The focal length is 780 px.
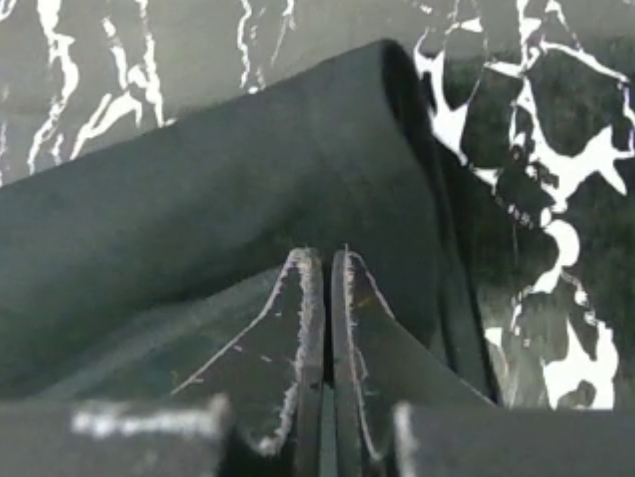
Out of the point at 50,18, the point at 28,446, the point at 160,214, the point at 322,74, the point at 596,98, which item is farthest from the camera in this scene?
the point at 50,18

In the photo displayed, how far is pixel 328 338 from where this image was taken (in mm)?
108

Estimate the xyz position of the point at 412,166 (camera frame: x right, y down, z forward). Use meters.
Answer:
(0.023, -0.017, 0.187)

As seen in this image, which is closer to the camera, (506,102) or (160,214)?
(506,102)

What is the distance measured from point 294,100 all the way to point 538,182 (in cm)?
6.4

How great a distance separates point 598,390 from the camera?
17.9 centimetres

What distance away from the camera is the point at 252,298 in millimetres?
219

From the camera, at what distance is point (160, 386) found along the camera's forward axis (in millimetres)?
236

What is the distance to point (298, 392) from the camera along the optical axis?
3.36 inches

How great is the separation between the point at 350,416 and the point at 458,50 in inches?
5.09

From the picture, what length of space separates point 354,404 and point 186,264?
14.3 centimetres

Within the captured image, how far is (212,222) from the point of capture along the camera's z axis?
211 mm

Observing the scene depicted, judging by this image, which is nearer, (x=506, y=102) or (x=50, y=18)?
(x=506, y=102)

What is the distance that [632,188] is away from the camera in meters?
0.171

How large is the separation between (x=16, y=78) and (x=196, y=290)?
0.344 feet

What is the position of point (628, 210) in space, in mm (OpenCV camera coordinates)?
(69, -6, 172)

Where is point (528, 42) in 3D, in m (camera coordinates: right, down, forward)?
(0.049, -0.046, 0.179)

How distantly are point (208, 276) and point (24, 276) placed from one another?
0.201 feet

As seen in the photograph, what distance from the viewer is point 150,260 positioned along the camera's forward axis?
8.66 inches

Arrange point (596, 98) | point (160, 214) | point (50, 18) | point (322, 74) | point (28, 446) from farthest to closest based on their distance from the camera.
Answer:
point (50, 18), point (160, 214), point (322, 74), point (596, 98), point (28, 446)

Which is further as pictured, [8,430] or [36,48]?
[36,48]

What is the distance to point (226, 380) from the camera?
0.293ft
